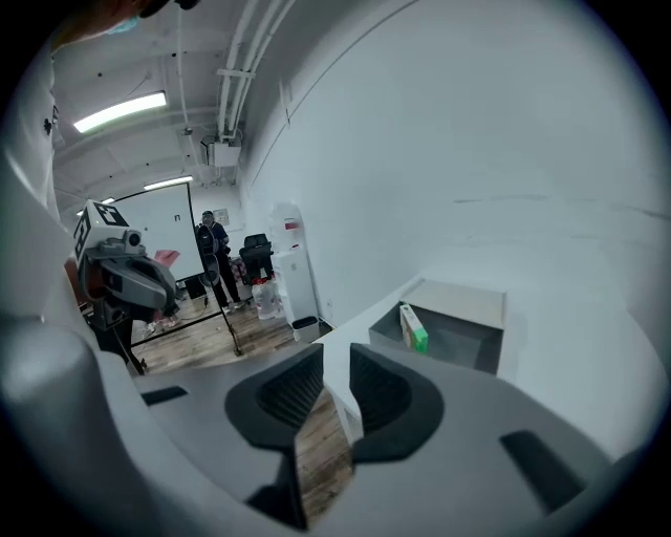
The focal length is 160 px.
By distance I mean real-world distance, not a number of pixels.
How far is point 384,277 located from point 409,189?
0.46 metres

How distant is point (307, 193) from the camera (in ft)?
3.98

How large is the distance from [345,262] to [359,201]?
1.349ft

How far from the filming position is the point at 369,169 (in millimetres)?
733

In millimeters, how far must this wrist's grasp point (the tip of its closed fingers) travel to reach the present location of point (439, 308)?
300

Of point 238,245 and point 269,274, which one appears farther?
point 238,245

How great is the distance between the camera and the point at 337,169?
899 mm

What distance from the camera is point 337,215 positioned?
1014 millimetres

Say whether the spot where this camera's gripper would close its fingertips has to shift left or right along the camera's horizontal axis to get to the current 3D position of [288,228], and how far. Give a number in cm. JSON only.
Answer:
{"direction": "left", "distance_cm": 41.8}

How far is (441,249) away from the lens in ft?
1.87

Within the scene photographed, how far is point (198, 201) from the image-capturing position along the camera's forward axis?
127.41 inches

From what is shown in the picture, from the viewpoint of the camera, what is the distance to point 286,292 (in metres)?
1.38

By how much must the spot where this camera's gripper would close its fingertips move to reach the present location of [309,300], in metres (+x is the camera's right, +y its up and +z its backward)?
(-0.257, -0.282, -1.403)

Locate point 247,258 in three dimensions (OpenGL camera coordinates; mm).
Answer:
(-1153, 98, -1898)

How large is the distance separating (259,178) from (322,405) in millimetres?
2786

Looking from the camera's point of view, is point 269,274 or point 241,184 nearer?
point 269,274

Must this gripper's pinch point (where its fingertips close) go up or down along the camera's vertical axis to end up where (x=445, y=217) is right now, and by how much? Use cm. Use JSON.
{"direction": "up", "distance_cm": 24.0}

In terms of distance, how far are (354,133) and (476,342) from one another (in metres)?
1.02

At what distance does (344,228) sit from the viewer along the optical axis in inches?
39.09

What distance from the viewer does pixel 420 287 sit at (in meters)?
0.40

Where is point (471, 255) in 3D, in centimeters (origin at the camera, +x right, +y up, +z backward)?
(49.5, 3.9, -48.2)

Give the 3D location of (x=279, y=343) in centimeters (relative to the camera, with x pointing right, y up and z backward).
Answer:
(-54.7, -73.7, -137.4)

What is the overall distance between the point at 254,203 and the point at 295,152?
1836mm

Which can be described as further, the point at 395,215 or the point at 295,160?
the point at 295,160

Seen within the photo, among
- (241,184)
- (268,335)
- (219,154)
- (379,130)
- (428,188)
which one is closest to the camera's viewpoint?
(428,188)

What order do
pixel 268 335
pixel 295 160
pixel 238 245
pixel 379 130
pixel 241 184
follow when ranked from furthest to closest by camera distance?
pixel 238 245 → pixel 241 184 → pixel 268 335 → pixel 295 160 → pixel 379 130

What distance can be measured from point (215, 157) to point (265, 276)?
244.9 centimetres
